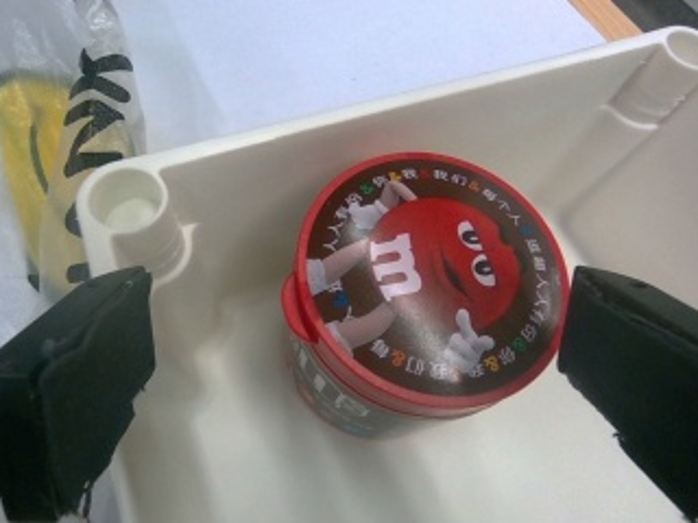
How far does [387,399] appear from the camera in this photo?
0.10 metres

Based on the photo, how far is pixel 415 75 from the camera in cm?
24.4

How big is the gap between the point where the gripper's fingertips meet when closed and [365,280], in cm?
0.9

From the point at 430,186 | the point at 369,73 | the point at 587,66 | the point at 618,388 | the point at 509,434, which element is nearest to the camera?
the point at 618,388

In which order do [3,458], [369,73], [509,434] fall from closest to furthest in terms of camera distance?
[3,458] < [509,434] < [369,73]

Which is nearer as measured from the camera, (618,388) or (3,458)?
(3,458)

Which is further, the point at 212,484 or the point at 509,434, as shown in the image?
the point at 509,434

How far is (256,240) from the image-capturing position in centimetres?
14.5

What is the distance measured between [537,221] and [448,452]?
3.50 inches

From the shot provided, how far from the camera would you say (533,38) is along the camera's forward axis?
0.27m

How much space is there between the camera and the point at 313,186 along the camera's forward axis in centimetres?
13.5

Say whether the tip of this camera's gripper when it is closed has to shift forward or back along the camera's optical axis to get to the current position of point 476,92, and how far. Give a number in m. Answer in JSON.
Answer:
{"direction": "forward", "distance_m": 0.019}

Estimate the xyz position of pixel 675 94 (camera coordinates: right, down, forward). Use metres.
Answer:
(0.105, -0.054, 0.160)

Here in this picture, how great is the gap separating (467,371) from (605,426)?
112mm

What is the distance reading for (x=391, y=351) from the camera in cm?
9.9

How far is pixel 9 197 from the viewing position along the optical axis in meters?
0.17

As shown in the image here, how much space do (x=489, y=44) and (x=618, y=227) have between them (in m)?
0.13

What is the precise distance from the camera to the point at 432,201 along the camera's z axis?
11.5 cm

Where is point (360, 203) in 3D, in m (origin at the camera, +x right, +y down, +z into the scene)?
(0.003, -0.014, 0.113)

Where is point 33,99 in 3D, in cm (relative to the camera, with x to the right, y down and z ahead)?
(-12.8, -6.6, 18.2)

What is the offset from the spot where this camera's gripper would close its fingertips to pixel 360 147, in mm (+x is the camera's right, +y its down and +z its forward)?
(2, -37, 16)

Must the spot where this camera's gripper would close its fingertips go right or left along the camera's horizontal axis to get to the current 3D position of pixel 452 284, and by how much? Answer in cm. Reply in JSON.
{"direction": "right", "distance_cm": 2.2}

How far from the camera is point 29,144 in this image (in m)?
0.17

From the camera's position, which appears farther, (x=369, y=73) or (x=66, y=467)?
(x=369, y=73)

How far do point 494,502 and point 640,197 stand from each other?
123 mm

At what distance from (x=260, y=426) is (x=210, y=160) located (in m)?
0.09

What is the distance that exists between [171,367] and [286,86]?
5.85 inches
